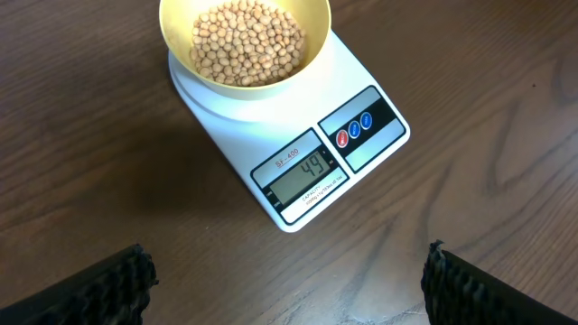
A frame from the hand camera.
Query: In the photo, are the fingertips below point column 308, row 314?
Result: No.
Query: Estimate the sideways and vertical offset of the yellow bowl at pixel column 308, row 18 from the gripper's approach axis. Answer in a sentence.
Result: The sideways and vertical offset from the gripper's axis to the yellow bowl at pixel column 308, row 18 is 1.3 cm to the right and 7.3 cm up.
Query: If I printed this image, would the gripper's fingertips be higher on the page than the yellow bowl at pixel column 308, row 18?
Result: No.
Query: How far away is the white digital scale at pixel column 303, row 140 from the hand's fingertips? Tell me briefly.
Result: 16.2 cm away.
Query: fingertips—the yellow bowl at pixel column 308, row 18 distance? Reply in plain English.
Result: About 20.1 cm from the yellow bowl at pixel column 308, row 18.
